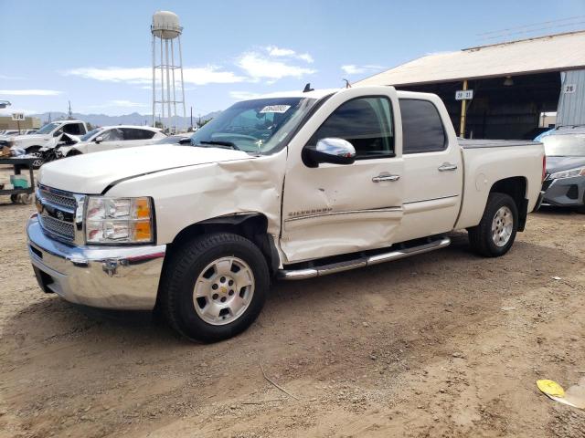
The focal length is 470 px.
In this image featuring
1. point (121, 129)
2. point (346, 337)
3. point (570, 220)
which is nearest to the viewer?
point (346, 337)

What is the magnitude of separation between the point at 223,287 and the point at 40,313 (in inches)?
68.1

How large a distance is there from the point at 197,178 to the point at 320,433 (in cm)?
175

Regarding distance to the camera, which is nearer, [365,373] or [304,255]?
[365,373]

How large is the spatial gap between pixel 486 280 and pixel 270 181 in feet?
9.10

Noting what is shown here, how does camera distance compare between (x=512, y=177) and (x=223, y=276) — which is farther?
(x=512, y=177)

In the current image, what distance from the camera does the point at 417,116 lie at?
15.4ft

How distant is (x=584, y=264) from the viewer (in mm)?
5570

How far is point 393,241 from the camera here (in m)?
4.48

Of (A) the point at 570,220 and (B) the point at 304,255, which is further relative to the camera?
(A) the point at 570,220

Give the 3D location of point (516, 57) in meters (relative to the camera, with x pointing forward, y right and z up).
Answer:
(22.38, 10.65, 7.70)

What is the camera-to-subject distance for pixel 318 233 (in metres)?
3.87

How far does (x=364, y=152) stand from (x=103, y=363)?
2613mm

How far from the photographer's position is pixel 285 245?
12.2 ft

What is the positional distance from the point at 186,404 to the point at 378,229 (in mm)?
2297

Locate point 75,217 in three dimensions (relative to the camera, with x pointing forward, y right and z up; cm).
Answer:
(302, -139, 1)

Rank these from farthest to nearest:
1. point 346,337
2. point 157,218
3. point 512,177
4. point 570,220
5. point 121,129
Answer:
1. point 121,129
2. point 570,220
3. point 512,177
4. point 346,337
5. point 157,218

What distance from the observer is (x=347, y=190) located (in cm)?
393

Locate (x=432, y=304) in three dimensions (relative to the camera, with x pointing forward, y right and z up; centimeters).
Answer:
(427, 127, -77)

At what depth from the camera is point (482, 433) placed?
250 centimetres

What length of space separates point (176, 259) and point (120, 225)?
1.41 ft

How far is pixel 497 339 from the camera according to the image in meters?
3.56

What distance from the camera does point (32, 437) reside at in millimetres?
2430
